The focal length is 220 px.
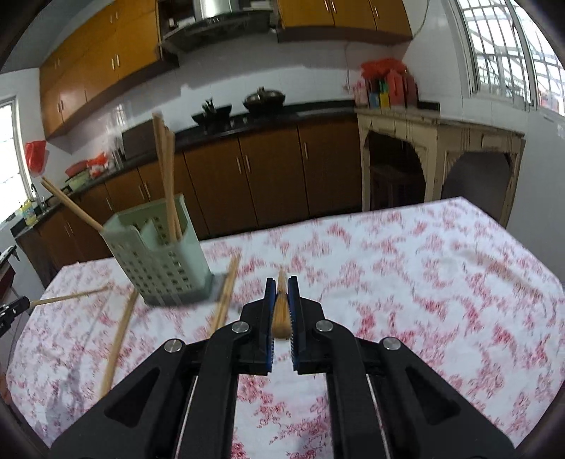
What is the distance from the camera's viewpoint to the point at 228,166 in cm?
134.5

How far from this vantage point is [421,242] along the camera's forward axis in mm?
328

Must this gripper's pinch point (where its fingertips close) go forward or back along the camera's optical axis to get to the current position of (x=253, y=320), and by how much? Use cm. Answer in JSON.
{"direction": "back", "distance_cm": 4.3}

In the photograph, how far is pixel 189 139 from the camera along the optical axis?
141.9 centimetres

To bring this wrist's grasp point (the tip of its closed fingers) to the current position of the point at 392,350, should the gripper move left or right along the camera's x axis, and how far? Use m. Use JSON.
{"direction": "right", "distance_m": 0.038}

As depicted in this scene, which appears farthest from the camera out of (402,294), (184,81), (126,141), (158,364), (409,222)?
(126,141)

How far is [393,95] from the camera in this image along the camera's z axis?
1.332 metres

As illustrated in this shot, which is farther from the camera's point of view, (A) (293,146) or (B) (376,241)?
(A) (293,146)

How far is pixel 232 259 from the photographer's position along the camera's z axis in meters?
0.368

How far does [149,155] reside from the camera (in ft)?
4.549

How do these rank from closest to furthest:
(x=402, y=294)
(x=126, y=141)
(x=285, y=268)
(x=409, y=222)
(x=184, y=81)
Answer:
(x=402, y=294) < (x=285, y=268) < (x=409, y=222) < (x=184, y=81) < (x=126, y=141)

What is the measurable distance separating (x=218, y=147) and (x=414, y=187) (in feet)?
3.969

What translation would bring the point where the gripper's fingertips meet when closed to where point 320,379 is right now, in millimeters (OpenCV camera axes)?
(36, 114, 49)

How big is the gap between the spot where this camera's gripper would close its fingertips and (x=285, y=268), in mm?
206

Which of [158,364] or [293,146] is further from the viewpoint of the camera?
[293,146]

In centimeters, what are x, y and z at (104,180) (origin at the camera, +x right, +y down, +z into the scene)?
(-138.0, -37.6, 124.4)

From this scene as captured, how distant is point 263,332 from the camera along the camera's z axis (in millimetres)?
78

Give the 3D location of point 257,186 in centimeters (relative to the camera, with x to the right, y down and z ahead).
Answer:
(-16.6, -28.9, 143.7)

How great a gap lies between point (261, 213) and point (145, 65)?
1500mm

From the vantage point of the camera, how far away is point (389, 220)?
0.399 metres

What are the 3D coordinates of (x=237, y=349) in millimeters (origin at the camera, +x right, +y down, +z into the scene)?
(-16, 44, 70)

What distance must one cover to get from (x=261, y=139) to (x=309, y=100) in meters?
0.758

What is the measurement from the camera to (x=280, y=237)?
40.7cm

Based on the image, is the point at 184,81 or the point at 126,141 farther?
the point at 126,141

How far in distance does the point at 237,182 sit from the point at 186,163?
1.216 feet

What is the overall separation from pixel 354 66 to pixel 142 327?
7.265 ft

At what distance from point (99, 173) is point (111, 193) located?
0.579m
